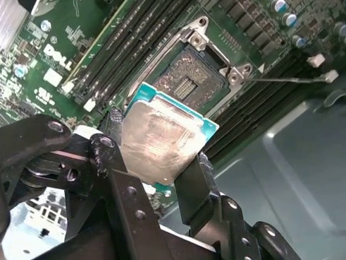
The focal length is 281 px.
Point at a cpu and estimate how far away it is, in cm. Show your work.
Position in the image: (160, 141)
Edges: (123, 118), (192, 160)
Apparent size = sqrt((192 - 123)**2 + (160 - 118)**2) = 81 px
Real size ~ 4.2 cm
Distance from the camera = focal length * real size / apparent size = 281 * 4.2 / 81 = 14.6 cm
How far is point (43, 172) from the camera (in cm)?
10.2
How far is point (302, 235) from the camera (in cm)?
18.9
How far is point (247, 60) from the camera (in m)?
0.234
